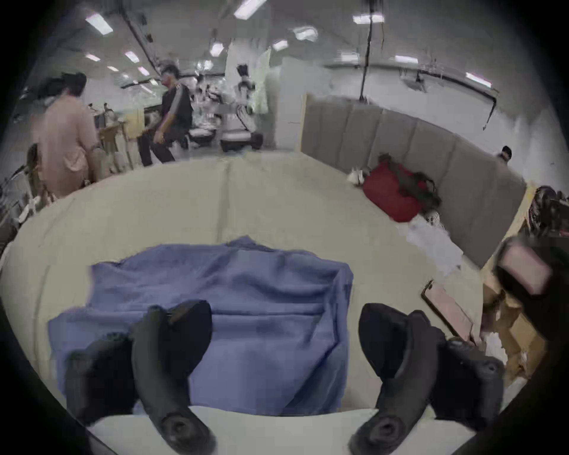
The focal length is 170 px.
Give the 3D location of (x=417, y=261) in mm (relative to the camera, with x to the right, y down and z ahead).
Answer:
(319, 80, 321)

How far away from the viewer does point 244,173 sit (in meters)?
0.575

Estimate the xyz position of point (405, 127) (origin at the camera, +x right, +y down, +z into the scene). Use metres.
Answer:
(0.451, -0.377, 0.449)

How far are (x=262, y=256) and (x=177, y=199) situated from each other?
0.310m

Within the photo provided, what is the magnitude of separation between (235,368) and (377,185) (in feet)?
2.035

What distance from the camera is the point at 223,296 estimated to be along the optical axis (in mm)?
202

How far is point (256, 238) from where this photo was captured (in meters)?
0.314

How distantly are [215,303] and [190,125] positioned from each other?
1.910 metres

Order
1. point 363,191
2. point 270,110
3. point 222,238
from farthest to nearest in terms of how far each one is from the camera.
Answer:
point 270,110, point 363,191, point 222,238

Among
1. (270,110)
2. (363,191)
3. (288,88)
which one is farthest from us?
(270,110)

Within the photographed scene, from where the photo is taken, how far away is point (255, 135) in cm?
244.7

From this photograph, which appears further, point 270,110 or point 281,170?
point 270,110

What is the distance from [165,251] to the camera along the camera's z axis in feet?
0.788

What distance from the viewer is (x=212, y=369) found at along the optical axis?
0.129 meters

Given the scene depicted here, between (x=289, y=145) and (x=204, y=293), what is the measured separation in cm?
317.6

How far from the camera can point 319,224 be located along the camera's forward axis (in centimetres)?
38.2

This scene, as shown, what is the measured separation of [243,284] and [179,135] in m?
1.818

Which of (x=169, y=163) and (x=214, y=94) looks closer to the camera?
(x=169, y=163)

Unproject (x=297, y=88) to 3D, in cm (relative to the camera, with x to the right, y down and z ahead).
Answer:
(20.8, -240.0, 224.2)

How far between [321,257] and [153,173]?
2.241ft

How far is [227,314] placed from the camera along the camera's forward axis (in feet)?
0.607

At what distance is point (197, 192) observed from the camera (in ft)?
1.400

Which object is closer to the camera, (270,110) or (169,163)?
(169,163)
